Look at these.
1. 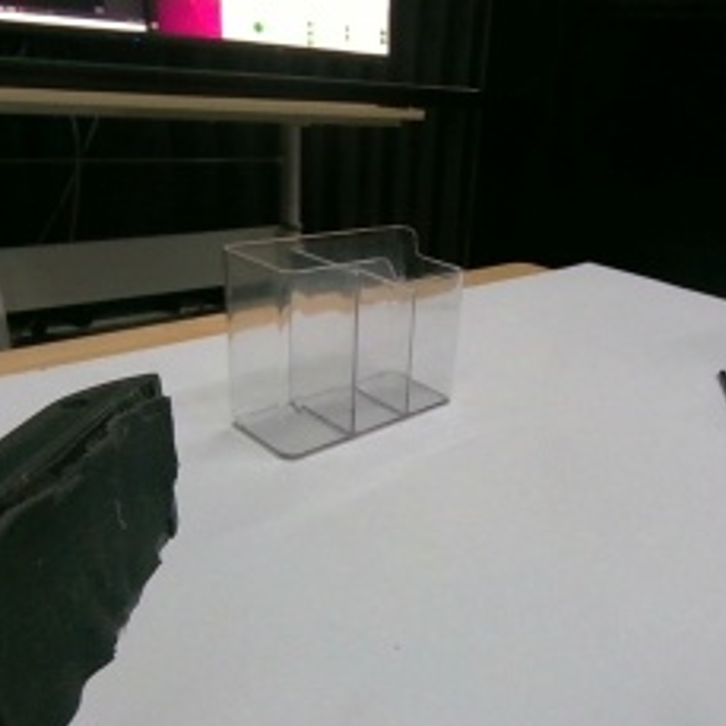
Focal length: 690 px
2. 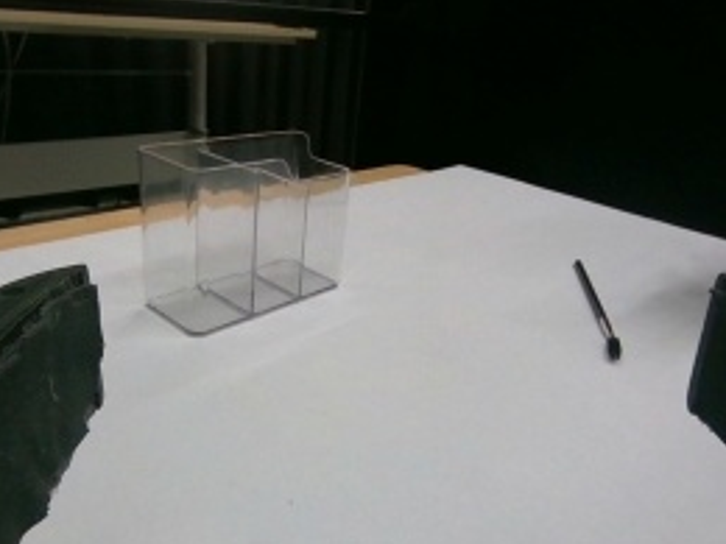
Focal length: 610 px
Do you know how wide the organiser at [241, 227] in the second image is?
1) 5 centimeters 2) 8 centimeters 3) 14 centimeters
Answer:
3
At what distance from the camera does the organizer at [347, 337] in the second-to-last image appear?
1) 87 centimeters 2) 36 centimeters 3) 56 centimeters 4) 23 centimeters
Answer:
2
